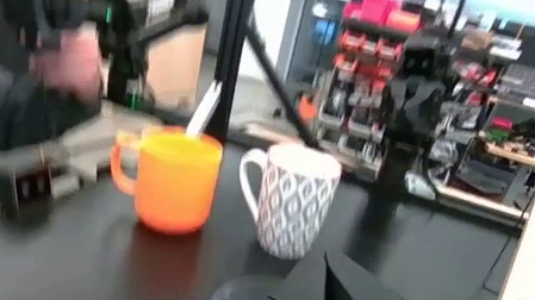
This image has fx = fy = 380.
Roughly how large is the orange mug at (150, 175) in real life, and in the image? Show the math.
Actual span: about 12.1 cm
Edge pixels: (111, 167), (214, 189)
Span in the image = sqrt((214 - 111)^2 + (189 - 167)^2) = 105 px
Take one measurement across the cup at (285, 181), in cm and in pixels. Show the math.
Actual span: about 12.9 cm
Edge pixels: (263, 248), (299, 144)
Span in the image = sqrt((299 - 263)^2 + (248 - 144)^2) = 110 px
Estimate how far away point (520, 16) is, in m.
3.650
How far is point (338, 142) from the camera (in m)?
2.159
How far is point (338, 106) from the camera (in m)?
2.162
